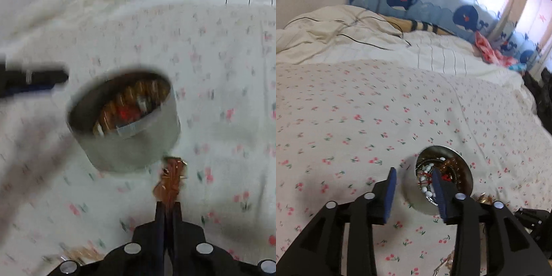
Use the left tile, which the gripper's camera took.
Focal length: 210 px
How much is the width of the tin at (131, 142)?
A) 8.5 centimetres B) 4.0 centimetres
A
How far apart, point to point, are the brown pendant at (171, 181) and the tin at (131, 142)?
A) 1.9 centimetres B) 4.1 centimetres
B
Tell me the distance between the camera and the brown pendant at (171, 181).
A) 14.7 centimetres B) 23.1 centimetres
A
